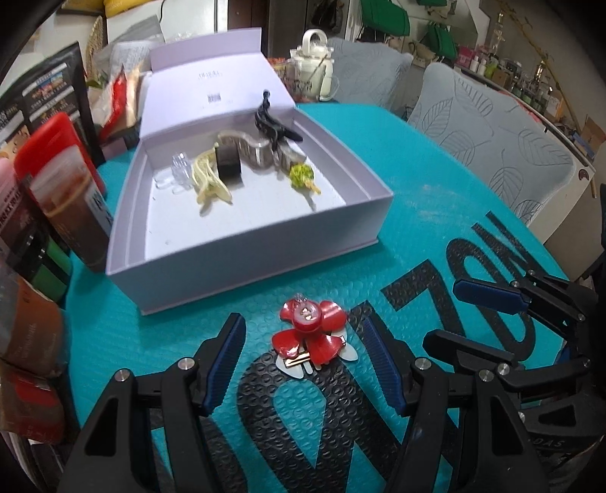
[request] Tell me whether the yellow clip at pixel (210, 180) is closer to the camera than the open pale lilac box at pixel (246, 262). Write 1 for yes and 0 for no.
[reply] 0
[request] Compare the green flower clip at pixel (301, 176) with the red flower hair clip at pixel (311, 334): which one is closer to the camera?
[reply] the red flower hair clip
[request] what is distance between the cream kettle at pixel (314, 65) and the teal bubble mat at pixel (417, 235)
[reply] 46.4 cm
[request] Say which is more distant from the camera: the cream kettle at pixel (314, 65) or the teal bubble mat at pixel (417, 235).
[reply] the cream kettle
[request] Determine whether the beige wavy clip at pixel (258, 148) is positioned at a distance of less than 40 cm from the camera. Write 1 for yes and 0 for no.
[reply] 1
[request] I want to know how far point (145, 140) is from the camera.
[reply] 22.6 cm
